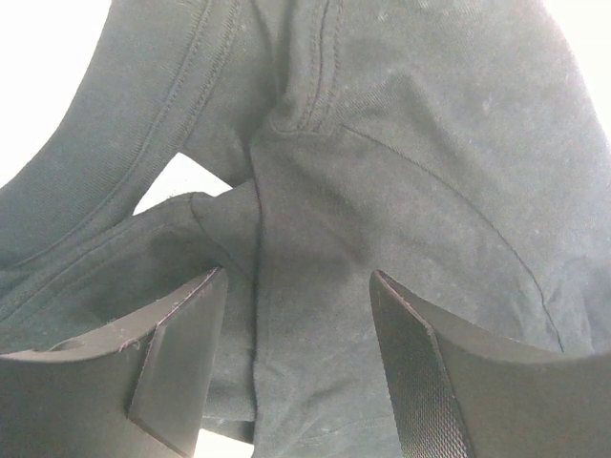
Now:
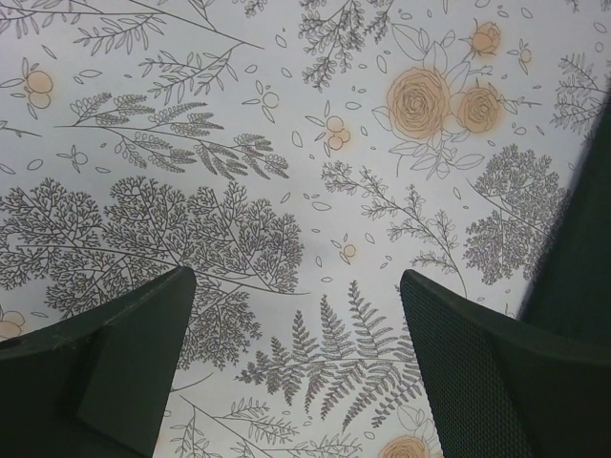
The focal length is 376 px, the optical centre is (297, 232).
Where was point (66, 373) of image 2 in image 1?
on the gripper
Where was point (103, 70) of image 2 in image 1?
out of view
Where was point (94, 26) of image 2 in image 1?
out of view
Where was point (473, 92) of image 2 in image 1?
out of view
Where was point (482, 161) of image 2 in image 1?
out of view
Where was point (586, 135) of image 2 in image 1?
out of view
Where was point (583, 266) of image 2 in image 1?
out of view
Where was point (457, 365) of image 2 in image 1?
on the gripper
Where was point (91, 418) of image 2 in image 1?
on the gripper
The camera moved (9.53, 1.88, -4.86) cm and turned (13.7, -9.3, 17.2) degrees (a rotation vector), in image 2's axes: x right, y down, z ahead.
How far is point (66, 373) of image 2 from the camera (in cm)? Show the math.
Same point in image 1: it moves with the camera, so can't triangulate
Estimated depth ≈ 6.9 cm
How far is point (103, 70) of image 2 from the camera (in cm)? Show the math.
Same point in image 1: out of view, so can't triangulate
Estimated depth ≈ 17.3 cm
